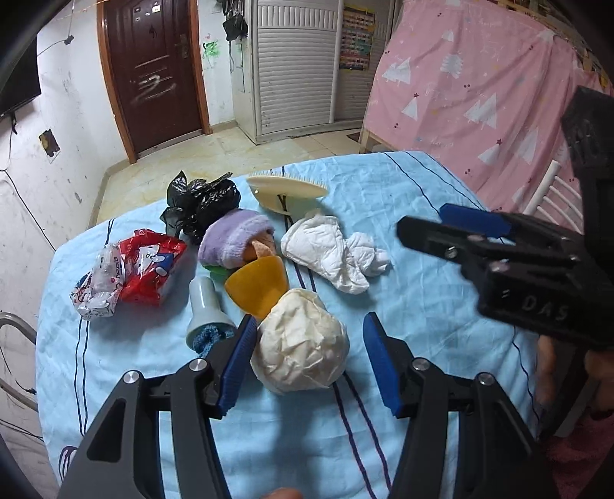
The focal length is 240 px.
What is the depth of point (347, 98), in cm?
184.3
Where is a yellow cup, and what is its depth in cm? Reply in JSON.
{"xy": [256, 286], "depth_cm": 13.7}
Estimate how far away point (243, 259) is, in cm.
14.9
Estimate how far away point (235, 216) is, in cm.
17.5
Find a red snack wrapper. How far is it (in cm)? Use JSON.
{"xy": [150, 255], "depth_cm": 14.8}
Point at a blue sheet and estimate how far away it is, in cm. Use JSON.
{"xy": [335, 442], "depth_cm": 10.8}
